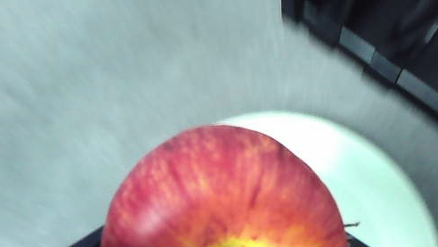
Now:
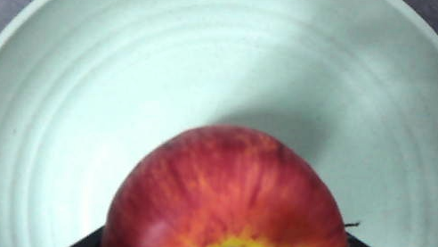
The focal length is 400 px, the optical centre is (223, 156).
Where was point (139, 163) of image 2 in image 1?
moved
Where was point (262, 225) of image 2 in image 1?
moved
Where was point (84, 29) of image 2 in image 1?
hidden
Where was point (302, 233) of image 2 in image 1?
moved
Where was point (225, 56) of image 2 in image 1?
hidden
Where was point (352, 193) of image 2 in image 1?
out of view
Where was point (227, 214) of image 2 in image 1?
moved
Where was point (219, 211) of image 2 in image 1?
moved
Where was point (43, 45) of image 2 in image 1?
hidden
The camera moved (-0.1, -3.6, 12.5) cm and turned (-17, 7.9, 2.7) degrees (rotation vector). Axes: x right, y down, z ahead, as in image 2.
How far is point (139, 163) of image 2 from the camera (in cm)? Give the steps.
In image 1: it moved, so can't triangulate
Estimated depth ≈ 11.0 cm
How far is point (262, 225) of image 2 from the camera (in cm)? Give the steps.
In image 1: it moved, so can't triangulate
Estimated depth ≈ 9.7 cm
